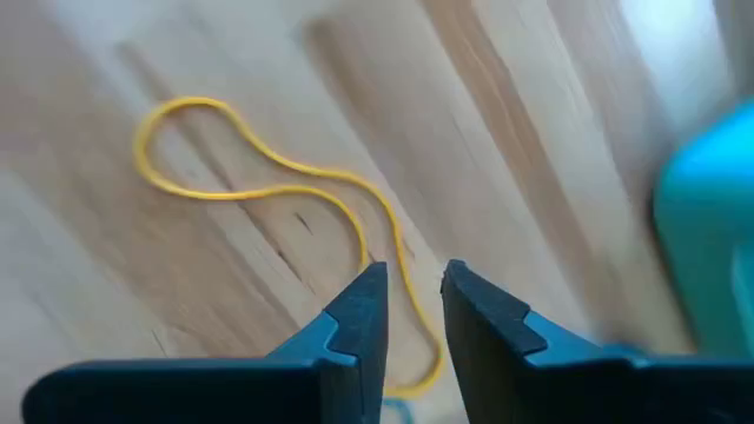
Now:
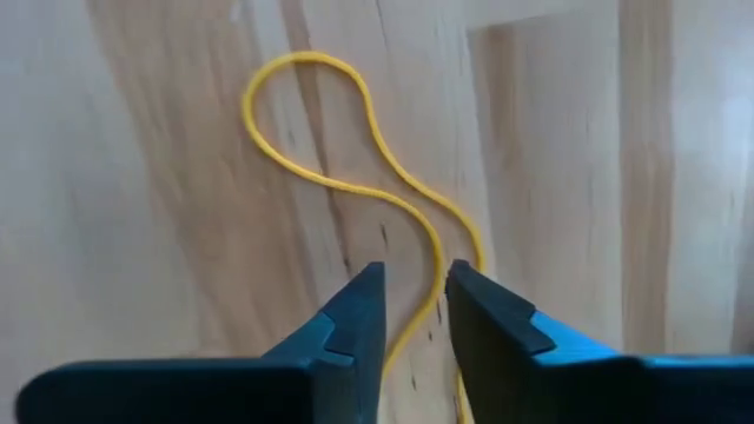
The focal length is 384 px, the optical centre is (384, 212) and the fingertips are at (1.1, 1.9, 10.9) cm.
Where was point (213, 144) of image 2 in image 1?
[130, 203]
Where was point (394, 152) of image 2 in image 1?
[278, 152]
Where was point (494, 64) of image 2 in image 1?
[327, 51]
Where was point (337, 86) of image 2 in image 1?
[209, 118]
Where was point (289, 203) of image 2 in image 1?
[210, 224]
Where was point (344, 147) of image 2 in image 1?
[237, 164]
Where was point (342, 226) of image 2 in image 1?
[263, 226]
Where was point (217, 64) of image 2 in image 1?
[104, 139]
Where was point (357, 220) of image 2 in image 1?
[273, 217]
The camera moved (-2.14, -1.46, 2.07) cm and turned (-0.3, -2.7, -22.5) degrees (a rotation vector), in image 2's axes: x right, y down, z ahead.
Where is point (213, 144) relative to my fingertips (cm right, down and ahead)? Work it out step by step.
In image 1: (130, 203)
Lens distortion: small
With the camera's turn undone = (130, 203) rotated by (0.3, 2.7, 22.5) degrees = (177, 111)
Parallax in x = 177 - 213 = -36 px
Pixels from centre = 177 - 384 = -207 px
Depth = (focal length * move right - pixels from centre * move ahead) / parallax = (384 * (-2.14) - (-207) * 2.07) / (-36) = (-821.76 - (-428.49)) / (-36) = -393.27 / (-36) = 10.9 cm
Right of the camera = (x - centre x) * depth / focal length = (213 - 384) * 10.9 / 384 = -4.9 cm
Down from the camera = (y - centre y) * depth / focal length = (144 - 212) * 10.9 / 384 = -1.9 cm
From the fingertips = (right, down, depth) - fingertips = (-4.9, -1.9, 10.9) - (1.1, 1.9, 10.9) = (-6.0, -3.8, 0.0) cm
Would the fingertips close on that exact spot? no
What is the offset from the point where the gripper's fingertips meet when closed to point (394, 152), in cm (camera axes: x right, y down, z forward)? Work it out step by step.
In image 1: (278, 152)
Lens distortion: small
With the camera's turn undone = (278, 152) rotated by (0.3, 2.7, 22.5) degrees = (328, 118)
Parallax in x = 328 - 394 = -66 px
Pixels from centre = 328 - 384 = -56 px
Depth = (focal length * move right - pixels from centre * move ahead) / parallax = (384 * (-2.14) - (-56) * 2.07) / (-66) = (-821.76 - (-115.92)) / (-66) = -705.84 / (-66) = 10.7 cm
Right of the camera = (x - centre x) * depth / focal length = (394 - 384) * 10.7 / 384 = 0.3 cm
Down from the camera = (y - centre y) * depth / focal length = (152 - 212) * 10.7 / 384 = -1.7 cm
From the fingertips = (right, down, depth) - fingertips = (0.3, -1.7, 10.7) - (1.1, 1.9, 10.9) = (-0.8, -3.6, -0.2) cm
Would the fingertips close on that exact spot? no
